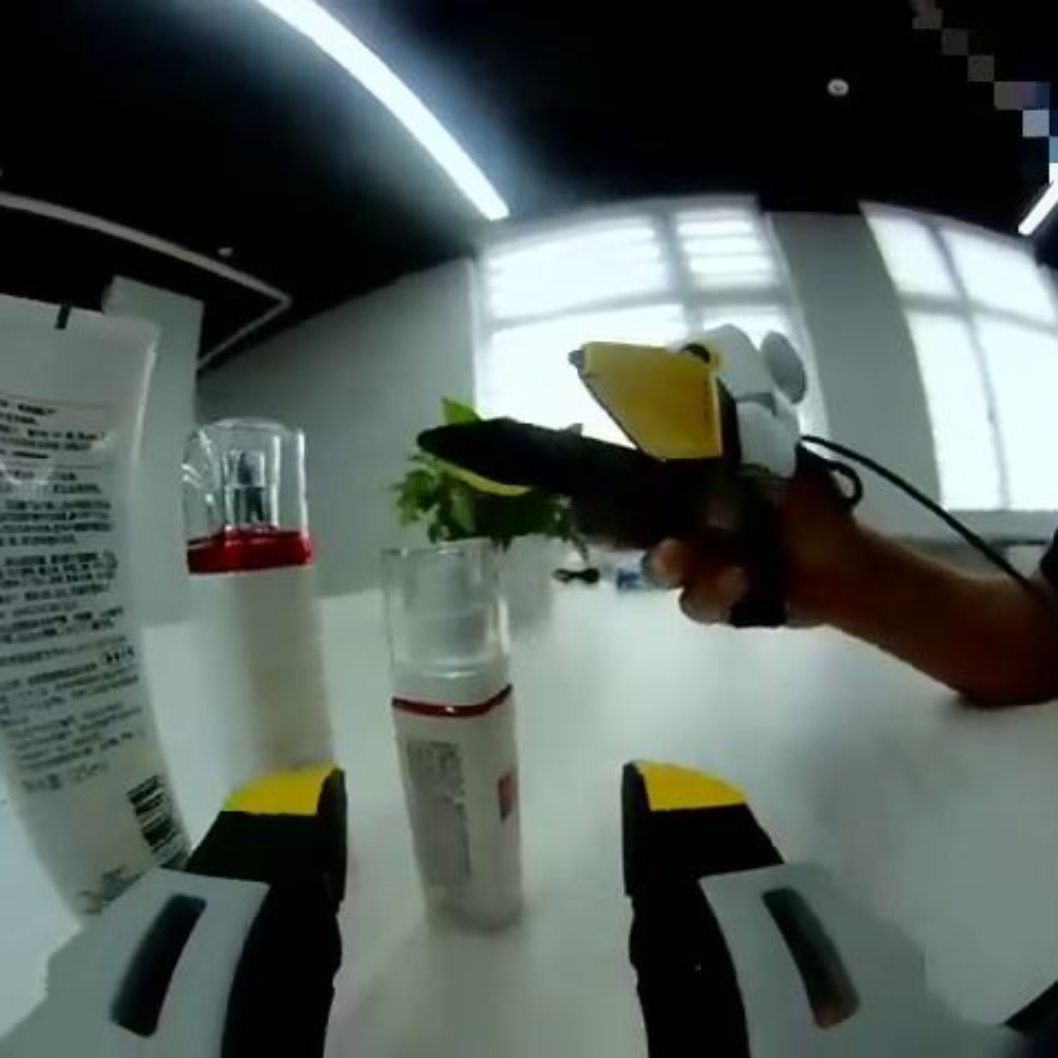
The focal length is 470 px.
Q1. After releasing the smaller bottle seen at (455,750), which way in the camera image should the wrist move to get to the white bottle seen at (252,596), right or left?
A1. Left

Q2. Would sliding the smaller bottle seen at (455,750) leftward in the image start closing the horizontal gap to the white bottle seen at (252,596)?
A2. Yes

